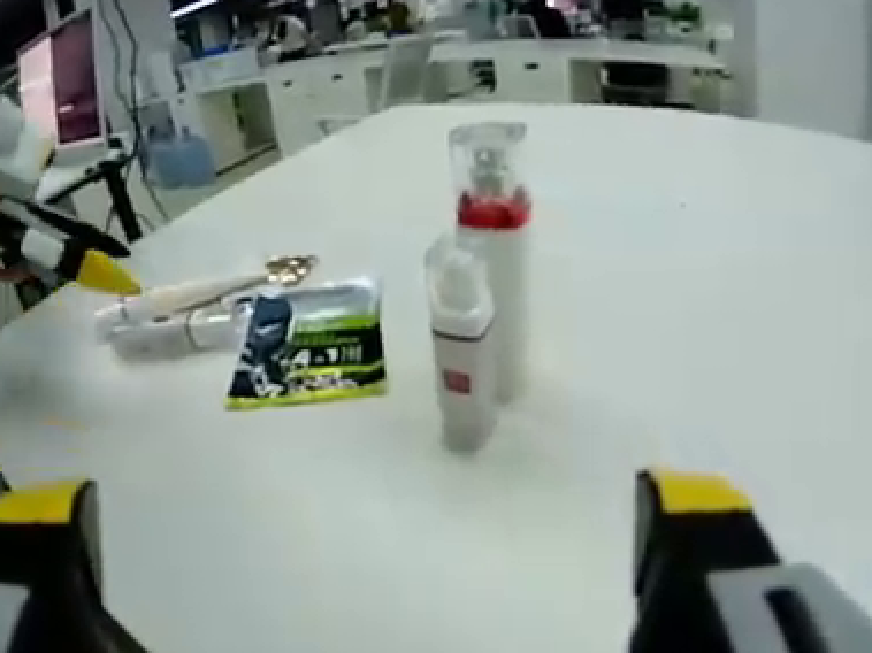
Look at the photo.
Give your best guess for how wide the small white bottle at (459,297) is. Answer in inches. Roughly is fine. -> Roughly 1 inch.
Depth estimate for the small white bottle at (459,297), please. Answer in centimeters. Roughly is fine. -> Roughly 22 centimeters.
